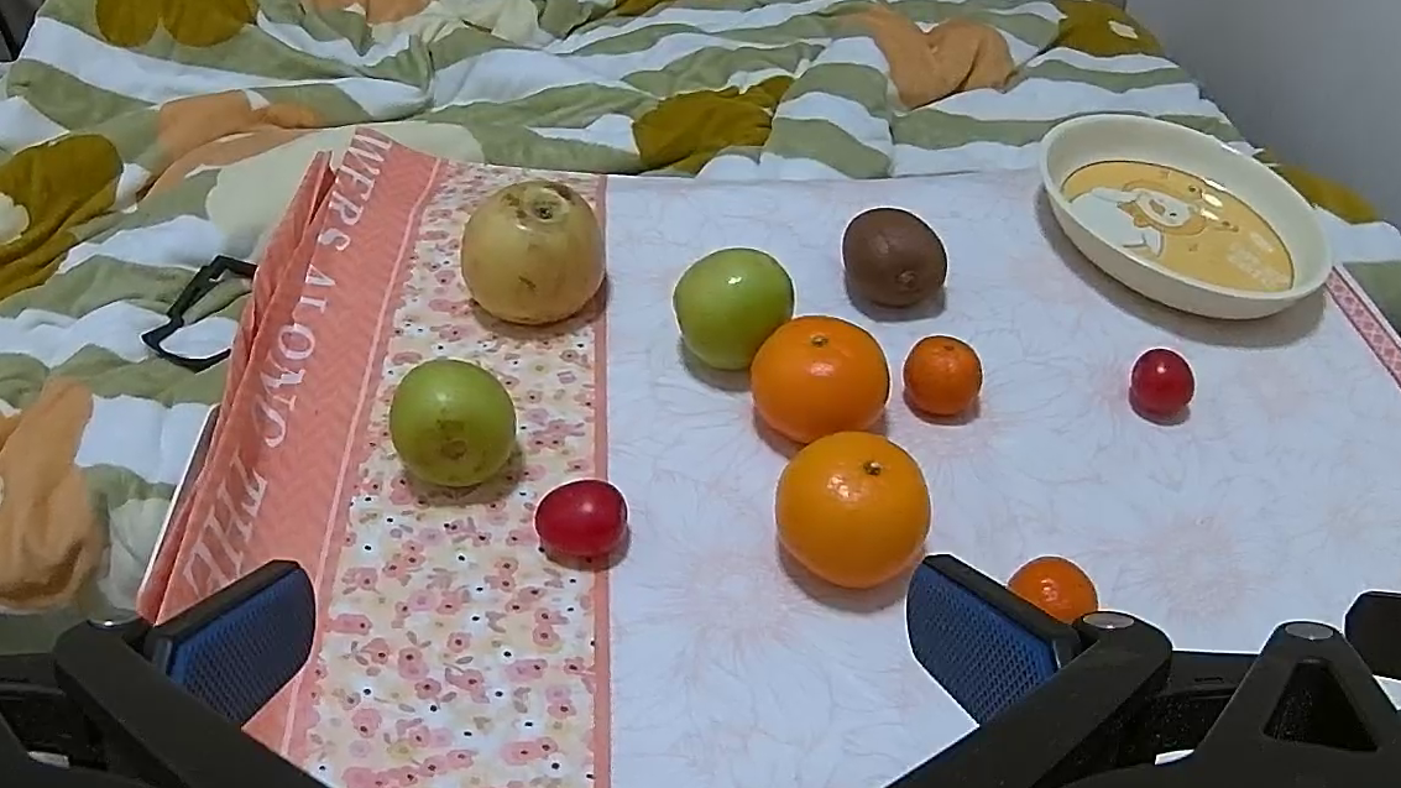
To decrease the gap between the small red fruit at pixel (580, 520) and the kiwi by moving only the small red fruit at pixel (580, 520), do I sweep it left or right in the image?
Right.
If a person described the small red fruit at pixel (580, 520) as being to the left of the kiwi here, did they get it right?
Yes.
